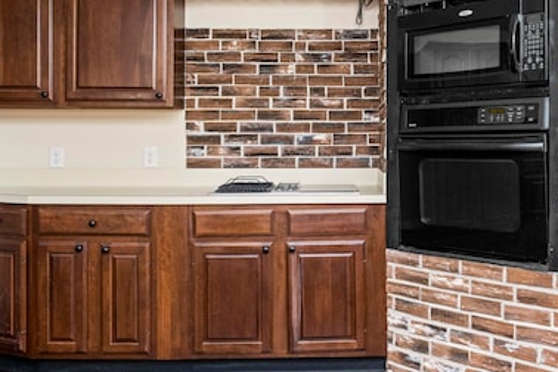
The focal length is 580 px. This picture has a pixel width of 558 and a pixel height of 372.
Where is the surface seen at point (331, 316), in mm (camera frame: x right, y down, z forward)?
(252, 617, 2777)

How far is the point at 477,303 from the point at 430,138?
28.9 inches

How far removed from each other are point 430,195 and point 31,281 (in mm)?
1922

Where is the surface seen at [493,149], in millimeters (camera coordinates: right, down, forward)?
(876, -147, 2299)

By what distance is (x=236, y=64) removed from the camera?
332 centimetres

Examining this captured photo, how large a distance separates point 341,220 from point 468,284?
656mm

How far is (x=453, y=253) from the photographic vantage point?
8.11ft

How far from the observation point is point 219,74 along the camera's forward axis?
333 centimetres

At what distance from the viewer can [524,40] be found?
2.19m

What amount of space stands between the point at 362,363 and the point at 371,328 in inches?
7.9

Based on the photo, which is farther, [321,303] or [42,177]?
[42,177]

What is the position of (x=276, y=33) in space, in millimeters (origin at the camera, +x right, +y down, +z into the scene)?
(-9, -863, 3286)

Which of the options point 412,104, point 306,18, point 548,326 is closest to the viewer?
point 548,326

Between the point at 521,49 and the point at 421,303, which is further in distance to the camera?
the point at 421,303

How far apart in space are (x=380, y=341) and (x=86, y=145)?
6.47 ft

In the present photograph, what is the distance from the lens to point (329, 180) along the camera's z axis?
331cm

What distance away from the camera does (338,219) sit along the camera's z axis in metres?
2.75

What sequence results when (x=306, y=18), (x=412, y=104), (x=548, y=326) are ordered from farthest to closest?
1. (x=306, y=18)
2. (x=412, y=104)
3. (x=548, y=326)

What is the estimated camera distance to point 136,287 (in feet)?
9.40

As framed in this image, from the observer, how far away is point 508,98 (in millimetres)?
2256

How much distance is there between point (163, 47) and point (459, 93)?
1552 mm

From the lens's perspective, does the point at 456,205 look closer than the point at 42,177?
Yes

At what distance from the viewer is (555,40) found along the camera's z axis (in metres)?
2.13
